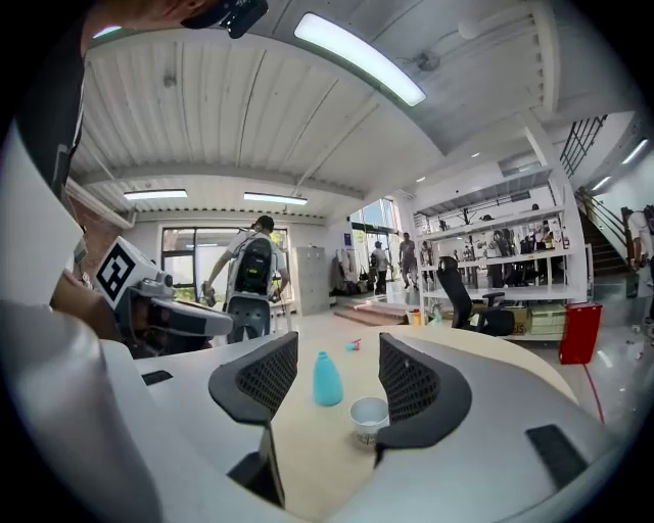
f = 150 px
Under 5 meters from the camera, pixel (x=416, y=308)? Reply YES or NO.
YES
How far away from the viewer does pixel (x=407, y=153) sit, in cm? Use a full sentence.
In this image, the depth of pixel (x=407, y=153) is roughly 208.4 centimeters.
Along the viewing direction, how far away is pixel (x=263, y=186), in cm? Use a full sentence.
Looking through the camera, pixel (x=263, y=186) is about 278.9 centimeters away.
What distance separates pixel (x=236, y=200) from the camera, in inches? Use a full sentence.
The camera is separated from pixel (x=236, y=200) by 123.5 inches.
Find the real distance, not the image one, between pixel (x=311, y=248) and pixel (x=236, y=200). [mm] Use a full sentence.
Between pixel (x=311, y=248) and pixel (x=236, y=200), the distance is 2267 millimeters.
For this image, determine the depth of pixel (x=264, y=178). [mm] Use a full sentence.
The distance from the camera to pixel (x=264, y=178) is 2251 millimeters.
